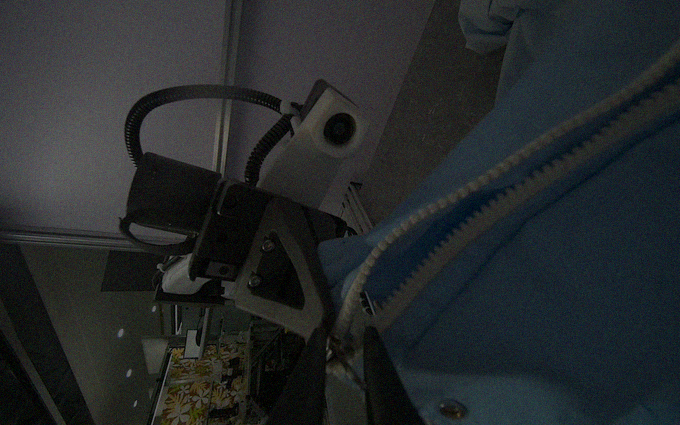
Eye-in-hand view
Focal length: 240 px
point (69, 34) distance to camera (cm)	44.4
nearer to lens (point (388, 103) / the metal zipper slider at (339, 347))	metal zipper slider at (339, 347)
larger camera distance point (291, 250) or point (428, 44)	point (428, 44)
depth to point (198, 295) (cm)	41.1
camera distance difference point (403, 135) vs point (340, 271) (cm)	42.9
